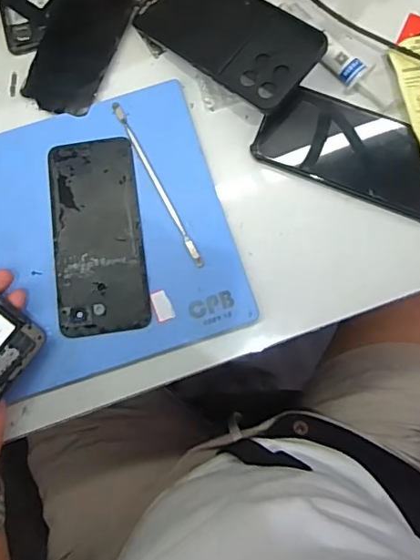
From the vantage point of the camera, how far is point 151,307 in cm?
42.3

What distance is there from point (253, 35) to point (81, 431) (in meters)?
0.450

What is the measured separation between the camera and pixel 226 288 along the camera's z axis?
42.7 centimetres

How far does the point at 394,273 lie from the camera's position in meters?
0.438

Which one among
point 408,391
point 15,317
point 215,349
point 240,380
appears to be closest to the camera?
point 15,317

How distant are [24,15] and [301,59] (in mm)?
258

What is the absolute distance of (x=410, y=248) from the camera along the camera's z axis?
1.434 ft

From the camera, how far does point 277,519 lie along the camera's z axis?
1.337 feet

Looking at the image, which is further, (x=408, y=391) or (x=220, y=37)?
(x=408, y=391)

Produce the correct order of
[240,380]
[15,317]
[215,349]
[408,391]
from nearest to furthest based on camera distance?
[15,317]
[215,349]
[408,391]
[240,380]

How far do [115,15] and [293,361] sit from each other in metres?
0.835

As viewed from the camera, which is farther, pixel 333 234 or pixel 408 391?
pixel 408 391

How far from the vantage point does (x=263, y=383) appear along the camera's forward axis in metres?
1.135

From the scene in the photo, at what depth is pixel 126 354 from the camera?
1.386ft

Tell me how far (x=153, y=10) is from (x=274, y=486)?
0.417m

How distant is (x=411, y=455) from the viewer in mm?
578

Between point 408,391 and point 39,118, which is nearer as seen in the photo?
point 39,118

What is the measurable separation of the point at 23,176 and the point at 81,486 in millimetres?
340

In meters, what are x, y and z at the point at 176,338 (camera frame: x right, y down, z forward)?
(-0.028, 0.043, 0.424)

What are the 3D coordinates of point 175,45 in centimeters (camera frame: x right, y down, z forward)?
(-3.1, -21.0, 43.2)

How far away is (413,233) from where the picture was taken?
436mm

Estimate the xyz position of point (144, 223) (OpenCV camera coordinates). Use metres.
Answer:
(-0.055, -0.048, 0.425)

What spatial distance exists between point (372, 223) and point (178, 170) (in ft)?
0.547
